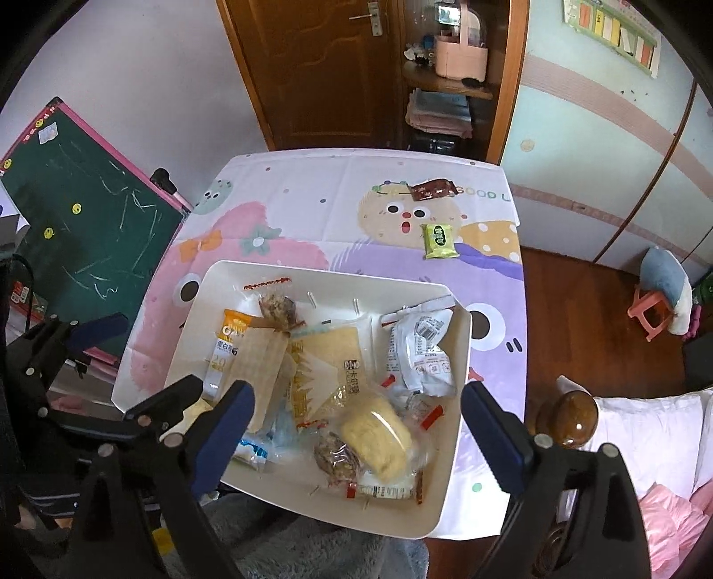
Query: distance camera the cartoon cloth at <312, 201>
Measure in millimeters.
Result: That's 463 millimeters.
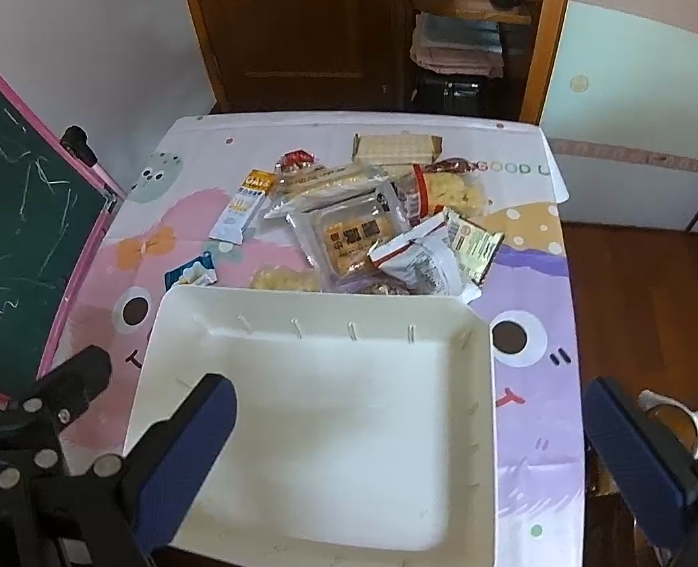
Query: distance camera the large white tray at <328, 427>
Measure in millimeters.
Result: That's 389 millimeters.
